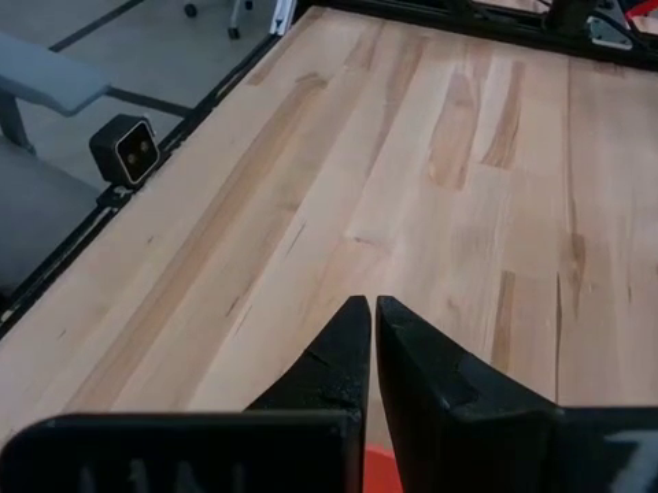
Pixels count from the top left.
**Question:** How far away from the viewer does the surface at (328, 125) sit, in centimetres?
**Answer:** Approximately 47.8 cm.

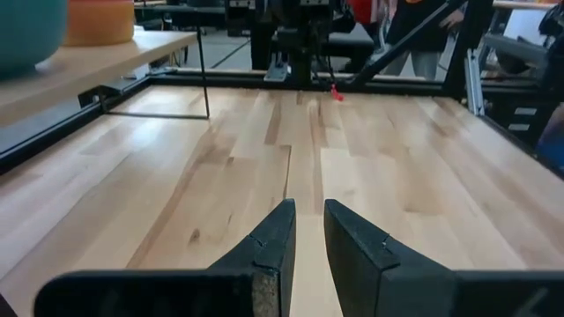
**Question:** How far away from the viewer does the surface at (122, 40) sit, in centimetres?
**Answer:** Approximately 35.3 cm.

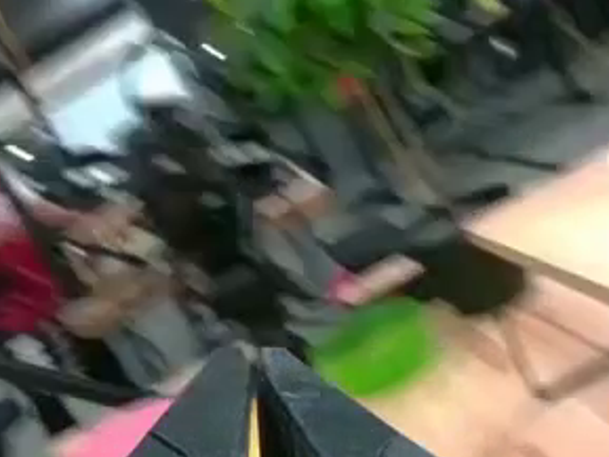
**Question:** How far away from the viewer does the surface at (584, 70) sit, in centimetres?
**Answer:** Approximately 491.4 cm.

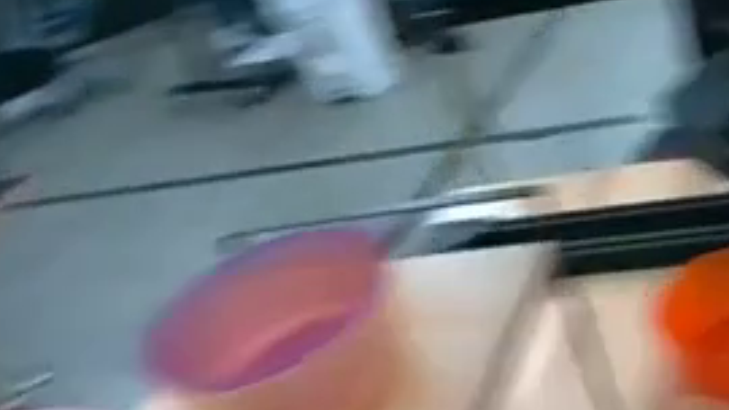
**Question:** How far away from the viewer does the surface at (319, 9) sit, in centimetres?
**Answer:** Approximately 398.0 cm.

